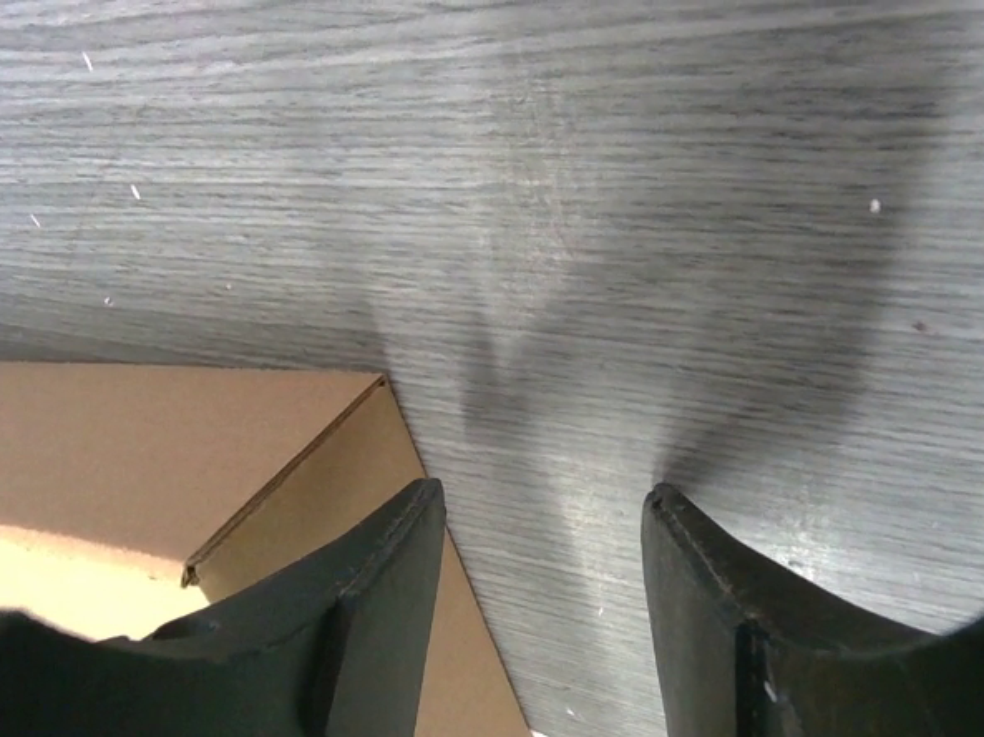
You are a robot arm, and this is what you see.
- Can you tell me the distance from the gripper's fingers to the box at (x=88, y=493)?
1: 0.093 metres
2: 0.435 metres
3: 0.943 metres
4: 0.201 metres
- 1: 0.093 metres
